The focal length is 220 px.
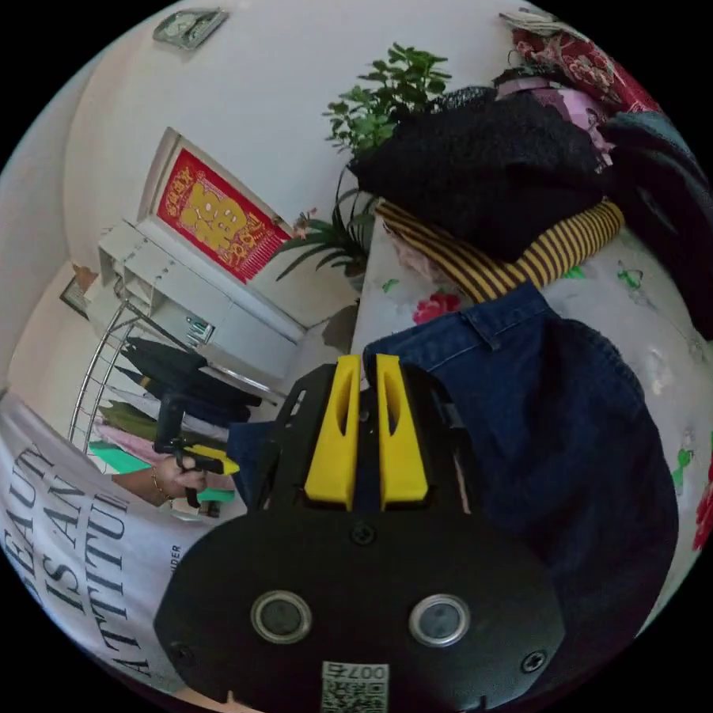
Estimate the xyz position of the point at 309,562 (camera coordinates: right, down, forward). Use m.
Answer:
(-0.011, 0.046, 0.037)

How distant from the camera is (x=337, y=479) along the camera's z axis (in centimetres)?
6.2

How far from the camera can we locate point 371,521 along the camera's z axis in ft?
0.15

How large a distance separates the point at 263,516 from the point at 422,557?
4.1cm

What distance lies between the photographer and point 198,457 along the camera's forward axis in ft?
0.84

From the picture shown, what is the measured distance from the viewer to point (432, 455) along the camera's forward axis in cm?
6.7

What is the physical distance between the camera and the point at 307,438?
0.07 metres

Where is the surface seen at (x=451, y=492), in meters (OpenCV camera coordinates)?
(0.029, 0.041, 0.056)

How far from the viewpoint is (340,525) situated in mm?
45

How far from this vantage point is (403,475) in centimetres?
6.2

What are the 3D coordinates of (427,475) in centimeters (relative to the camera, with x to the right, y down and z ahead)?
(2.2, 3.7, 6.2)

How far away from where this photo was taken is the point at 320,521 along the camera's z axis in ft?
0.15

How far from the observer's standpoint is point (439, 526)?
0.04 metres

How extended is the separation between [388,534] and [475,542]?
2.2cm

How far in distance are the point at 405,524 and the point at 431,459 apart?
2.6 cm

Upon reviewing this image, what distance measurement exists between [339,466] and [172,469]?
0.37 meters
